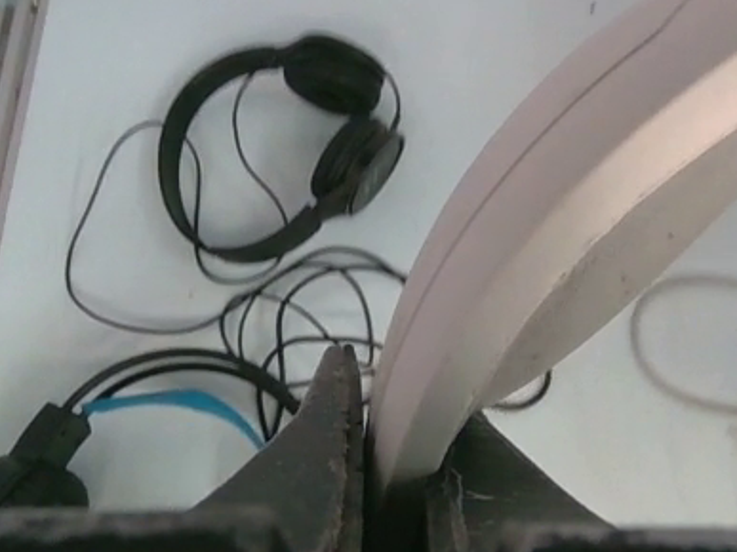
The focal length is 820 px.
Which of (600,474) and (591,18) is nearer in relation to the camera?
(600,474)

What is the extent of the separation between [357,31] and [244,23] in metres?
0.089

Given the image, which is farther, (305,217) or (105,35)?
(105,35)

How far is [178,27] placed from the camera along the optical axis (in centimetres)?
64.8

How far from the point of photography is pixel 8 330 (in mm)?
570

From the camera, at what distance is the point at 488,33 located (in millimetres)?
621

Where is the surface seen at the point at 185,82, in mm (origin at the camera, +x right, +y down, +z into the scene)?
(-138, -147, 629)

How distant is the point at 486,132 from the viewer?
59.1 centimetres

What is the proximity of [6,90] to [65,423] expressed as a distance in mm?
316

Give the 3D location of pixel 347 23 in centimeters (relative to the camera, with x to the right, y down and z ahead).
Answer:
(-1.6, -19.6, 63.5)

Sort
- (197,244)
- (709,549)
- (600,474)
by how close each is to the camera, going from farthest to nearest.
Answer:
(197,244), (600,474), (709,549)

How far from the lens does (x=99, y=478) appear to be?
0.528 metres

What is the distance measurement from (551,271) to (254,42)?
1.943 ft

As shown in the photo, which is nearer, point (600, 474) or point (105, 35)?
point (600, 474)

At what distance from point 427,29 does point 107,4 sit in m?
0.257

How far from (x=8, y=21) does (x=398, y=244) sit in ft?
1.312

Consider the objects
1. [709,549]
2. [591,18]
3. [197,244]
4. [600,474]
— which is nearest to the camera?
[709,549]

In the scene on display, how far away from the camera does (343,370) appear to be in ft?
0.428

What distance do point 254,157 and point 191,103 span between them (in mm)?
59

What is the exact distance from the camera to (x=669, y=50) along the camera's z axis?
3.24 inches

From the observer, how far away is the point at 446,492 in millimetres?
85

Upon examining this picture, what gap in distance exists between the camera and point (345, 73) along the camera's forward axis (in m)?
0.551

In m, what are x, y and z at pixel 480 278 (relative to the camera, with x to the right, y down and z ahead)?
(0.012, 0.000, 0.086)
